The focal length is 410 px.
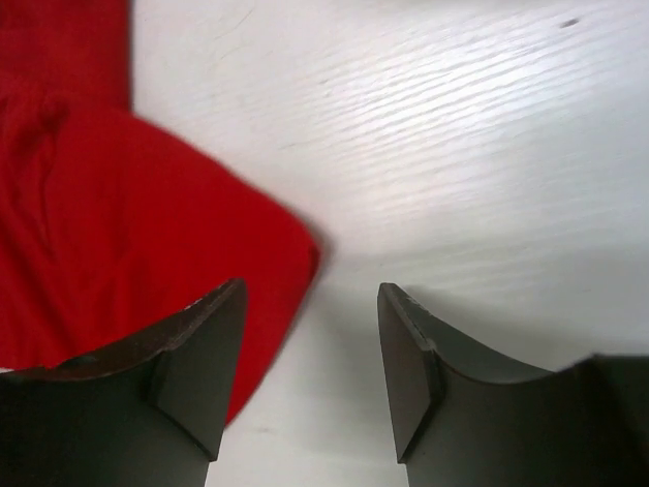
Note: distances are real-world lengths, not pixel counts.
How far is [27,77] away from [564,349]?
1.037 feet

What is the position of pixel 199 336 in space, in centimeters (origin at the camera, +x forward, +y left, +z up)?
(10.0, 3.1, -2.3)

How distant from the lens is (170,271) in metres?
0.213

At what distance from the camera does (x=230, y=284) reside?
5.56 inches

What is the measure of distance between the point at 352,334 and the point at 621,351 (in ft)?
0.310

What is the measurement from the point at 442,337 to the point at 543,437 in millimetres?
46

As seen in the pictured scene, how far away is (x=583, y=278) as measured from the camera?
130mm

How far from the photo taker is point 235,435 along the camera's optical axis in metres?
0.210

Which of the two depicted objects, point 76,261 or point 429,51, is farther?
point 76,261

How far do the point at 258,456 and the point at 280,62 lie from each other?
0.189 meters

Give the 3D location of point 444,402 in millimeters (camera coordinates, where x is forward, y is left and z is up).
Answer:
(70, -21, -28)

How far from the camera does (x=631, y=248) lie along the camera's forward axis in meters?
0.123

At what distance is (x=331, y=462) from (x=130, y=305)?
0.449 feet

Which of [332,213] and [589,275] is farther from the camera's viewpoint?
[332,213]

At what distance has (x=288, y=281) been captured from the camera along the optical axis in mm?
180

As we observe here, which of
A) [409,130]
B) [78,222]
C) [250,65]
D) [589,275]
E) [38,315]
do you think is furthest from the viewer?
[38,315]

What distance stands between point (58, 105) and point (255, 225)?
15.1 cm

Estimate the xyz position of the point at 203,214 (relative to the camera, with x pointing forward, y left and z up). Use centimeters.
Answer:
(20.0, 6.0, 1.4)

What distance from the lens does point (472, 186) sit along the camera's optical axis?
143 mm

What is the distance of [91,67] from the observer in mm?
225

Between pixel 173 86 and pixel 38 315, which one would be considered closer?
pixel 173 86

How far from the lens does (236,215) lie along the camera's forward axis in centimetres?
19.0

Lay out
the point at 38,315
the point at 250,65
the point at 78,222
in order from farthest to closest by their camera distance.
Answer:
the point at 38,315
the point at 78,222
the point at 250,65
